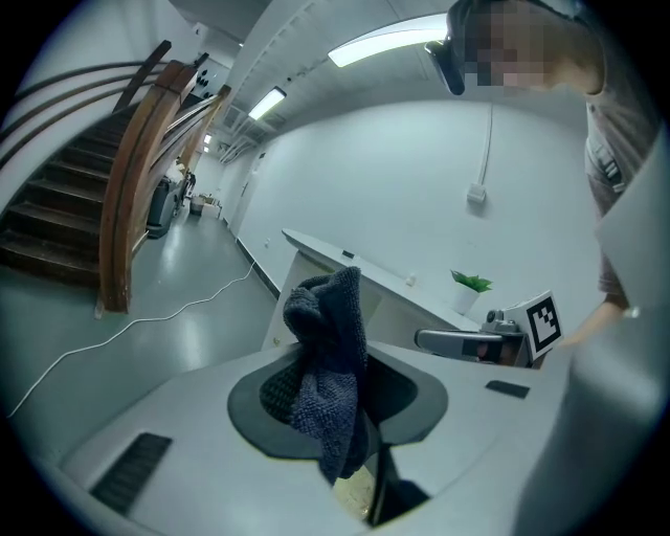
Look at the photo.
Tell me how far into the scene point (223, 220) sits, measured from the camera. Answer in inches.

The depth is 141.6 inches.

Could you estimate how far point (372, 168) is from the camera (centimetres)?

105.0 centimetres from the camera.

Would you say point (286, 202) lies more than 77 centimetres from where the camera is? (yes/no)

Yes

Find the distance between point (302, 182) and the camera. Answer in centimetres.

About 157.7 centimetres.

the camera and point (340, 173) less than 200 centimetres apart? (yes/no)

Yes

